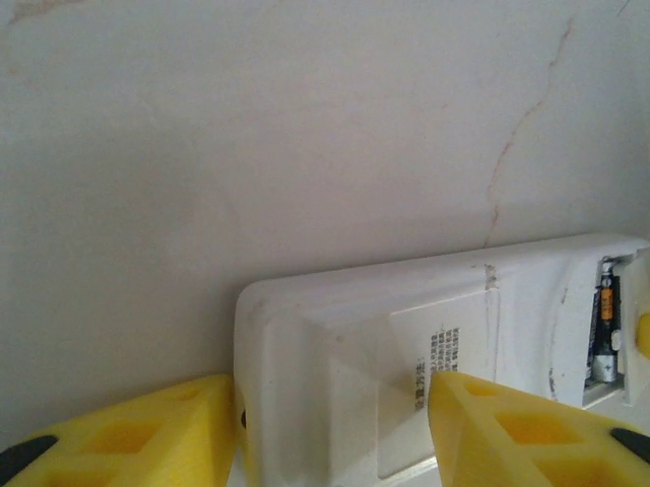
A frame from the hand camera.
<question>Need depth of pixel (x=583, y=58) from the camera. Measure in millimeters. Number only.</question>
<answer>128</answer>
<question>Camera distance of the remote control at (x=406, y=345) (millimeters)? Number only.</question>
<answer>85</answer>
<question>In this picture, how far from the camera is pixel (x=415, y=239) (millimeters)? Number only.</question>
<answer>106</answer>
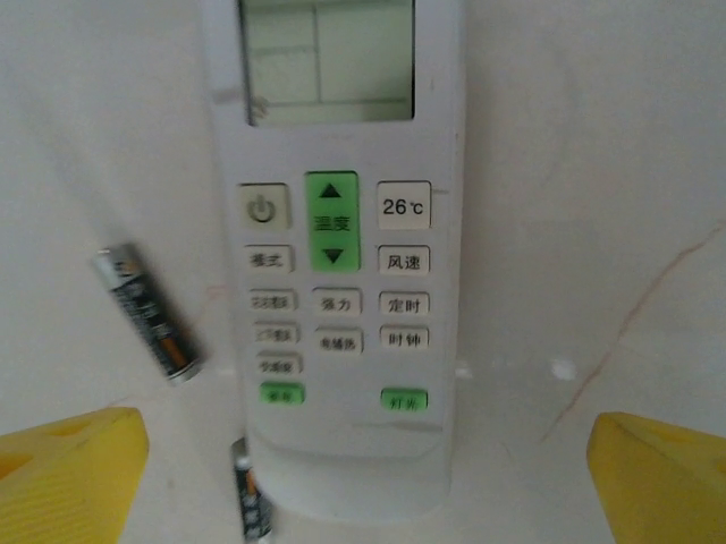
<question>Need depth of pixel (x=269, y=108) from the camera. Measure in millimeters. Number only.</question>
<answer>93</answer>
<question>Camera distance of the remote control at (x=335, y=227) (millimeters)? Number only.</question>
<answer>97</answer>
<question>In this picture, how far from the camera is pixel (x=508, y=326) (millimeters)? Number only.</question>
<answer>116</answer>
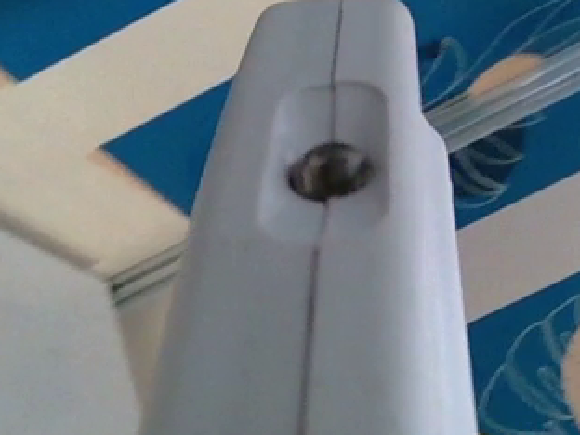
<question>Need depth of the remote at (x=320, y=303) from the camera. Measure in millimeters. Number only.</question>
<answer>51</answer>
<question>Camera distance of pixel (x=527, y=248) (millimeters)? Number only.</question>
<answer>872</answer>
<question>In this picture, how far from the camera is pixel (x=99, y=426) (millimeters)? Number only.</question>
<answer>767</answer>
